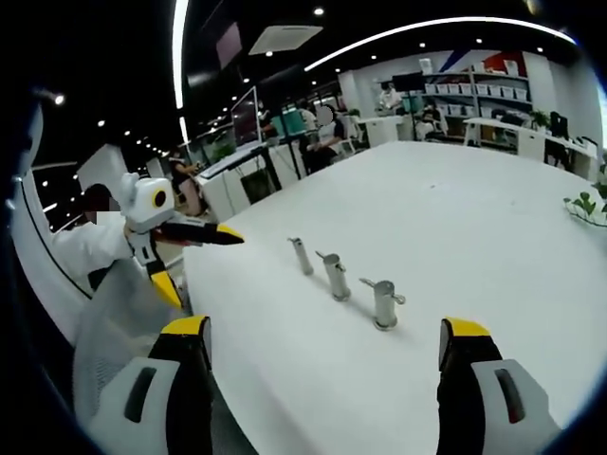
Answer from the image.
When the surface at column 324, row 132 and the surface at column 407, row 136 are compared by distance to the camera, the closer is the surface at column 324, row 132.
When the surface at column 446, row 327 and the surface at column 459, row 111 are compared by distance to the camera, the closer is the surface at column 446, row 327.
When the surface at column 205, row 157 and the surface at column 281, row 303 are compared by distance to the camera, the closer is the surface at column 281, row 303.
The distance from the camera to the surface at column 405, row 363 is 0.16 m.
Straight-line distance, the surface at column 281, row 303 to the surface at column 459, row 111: 5.57 m.
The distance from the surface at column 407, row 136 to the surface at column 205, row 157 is 4.76 m.
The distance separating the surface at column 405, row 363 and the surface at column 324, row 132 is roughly 2.86 m.
